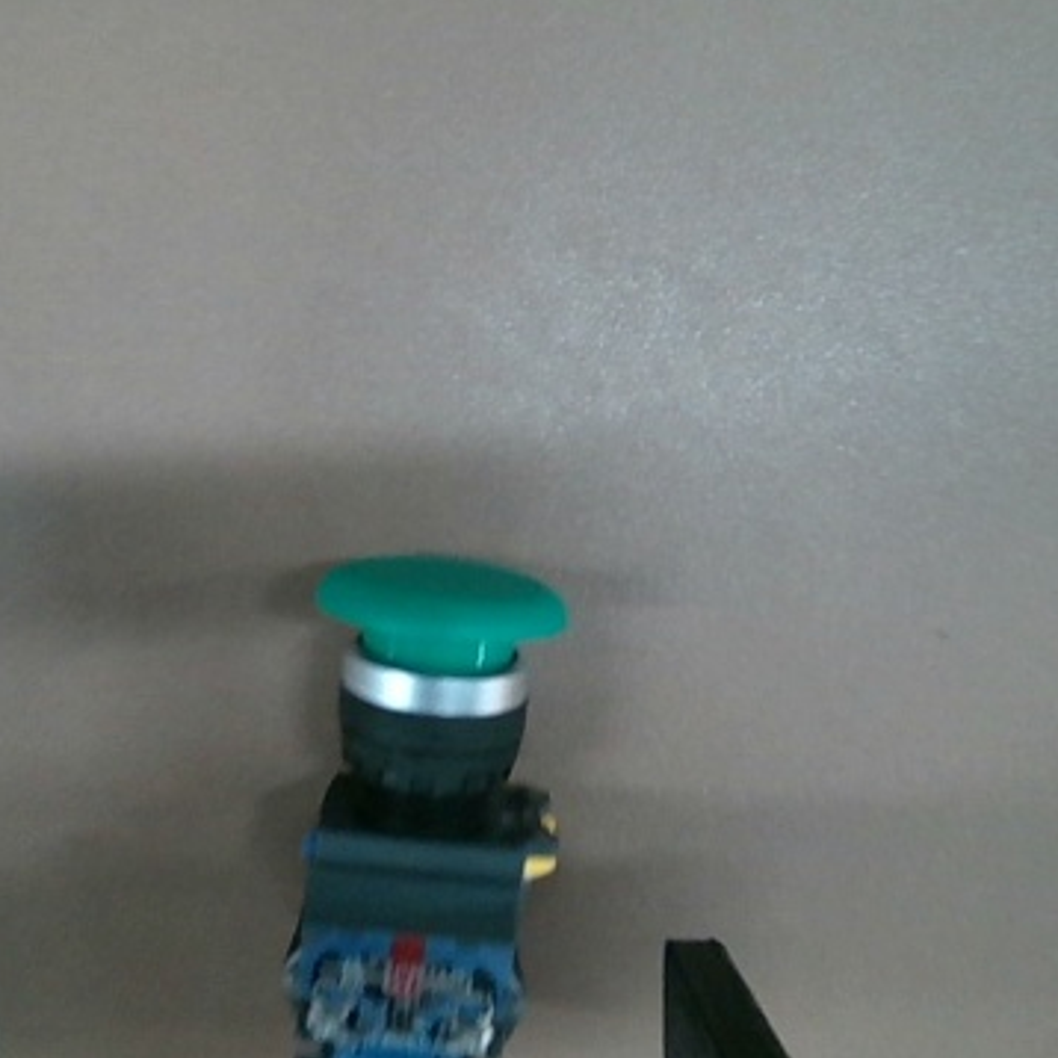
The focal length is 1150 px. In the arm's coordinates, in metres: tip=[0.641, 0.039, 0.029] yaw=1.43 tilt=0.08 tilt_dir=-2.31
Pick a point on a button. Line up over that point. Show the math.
Button: at (427, 808)
Going straight down, the gripper lands at: (335, 935)
Offset right in the picture ≈ 0.014 m
Offset up in the picture ≈ 0.019 m
Picture right, in the arm's axes = (cos(yaw), sin(yaw)) = (cos(1.43), sin(1.43)) = (0.140, 0.990)
Picture up, in the arm's axes = (-sin(yaw), cos(yaw)) = (-0.990, 0.140)
Move = offset right * picture right + offset up * picture up = 0.014 * (0.140, 0.990) + 0.019 * (-0.990, 0.140) = (-0.017, 0.017) m
Goal = tip + move = (0.641, 0.039) + (-0.017, 0.017) = (0.624, 0.056) m
Distance to move = sqrt((-0.017)^2 + 0.017^2) = 0.024 m
Lined up already (within 0.02 m)? 0.024 >= 0.02, so no
